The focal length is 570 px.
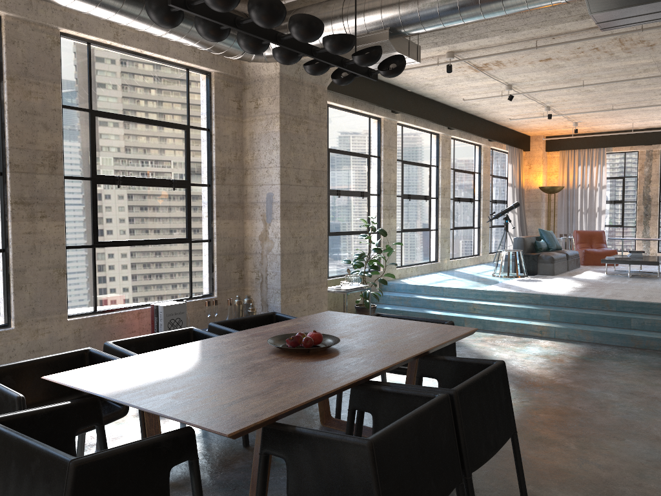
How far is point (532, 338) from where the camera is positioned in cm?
719

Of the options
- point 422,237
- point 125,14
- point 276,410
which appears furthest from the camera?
point 422,237

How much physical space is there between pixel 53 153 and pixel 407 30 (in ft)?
10.7

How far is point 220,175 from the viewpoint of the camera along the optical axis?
652cm

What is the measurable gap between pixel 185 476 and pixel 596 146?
14.1 m

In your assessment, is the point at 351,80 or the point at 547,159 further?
the point at 547,159

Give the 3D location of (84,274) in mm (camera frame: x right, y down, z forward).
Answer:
(-2268, 241, 5287)

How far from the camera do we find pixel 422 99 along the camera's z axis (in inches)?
397

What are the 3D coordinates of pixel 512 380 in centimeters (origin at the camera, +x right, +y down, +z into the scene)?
(171, 124, 539)

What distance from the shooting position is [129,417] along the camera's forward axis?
439 centimetres

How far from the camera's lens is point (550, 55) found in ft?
24.8

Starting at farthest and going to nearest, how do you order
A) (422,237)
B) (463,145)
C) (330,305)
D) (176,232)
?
1. (463,145)
2. (422,237)
3. (330,305)
4. (176,232)

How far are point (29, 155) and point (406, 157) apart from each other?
22.3 feet

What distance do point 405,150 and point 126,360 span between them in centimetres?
787

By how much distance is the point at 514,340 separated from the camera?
7.08 meters

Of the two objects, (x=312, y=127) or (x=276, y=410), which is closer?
(x=276, y=410)

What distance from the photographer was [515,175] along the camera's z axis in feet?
47.2

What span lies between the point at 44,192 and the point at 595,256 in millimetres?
11074

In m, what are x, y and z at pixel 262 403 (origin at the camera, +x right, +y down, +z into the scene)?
(-0.29, 0.65, 2.40)

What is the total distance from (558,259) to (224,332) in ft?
26.5

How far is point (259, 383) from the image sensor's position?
2.68 metres

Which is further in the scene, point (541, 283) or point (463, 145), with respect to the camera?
point (463, 145)

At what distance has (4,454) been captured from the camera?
2.13 meters
